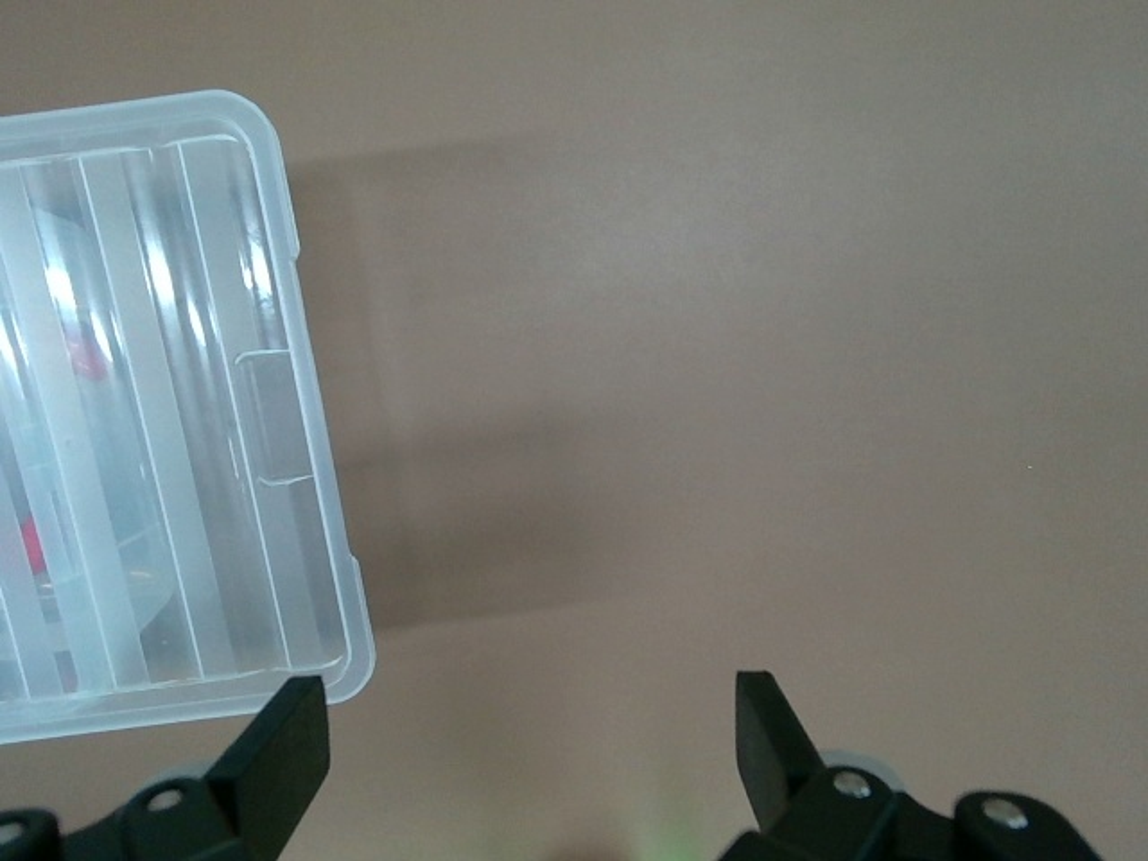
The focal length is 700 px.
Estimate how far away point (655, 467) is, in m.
0.629
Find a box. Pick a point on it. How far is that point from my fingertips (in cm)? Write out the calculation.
Where the fingertips would meet: pixel (532, 686), depth ≈ 16.4 cm
Box: pixel (182, 573), depth ≈ 46.3 cm
Forward = object depth - fingertip depth = 46.3 - 16.4 = 29.9 cm
Right of the fingertips ≈ -25.6 cm
Down from the fingertips ≈ 3.4 cm
Total distance = √(forward² + right² + down²) = √(29.9² + (-25.6)² + 3.4²) = 39.5 cm
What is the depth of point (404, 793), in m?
0.679
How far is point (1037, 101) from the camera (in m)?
0.581
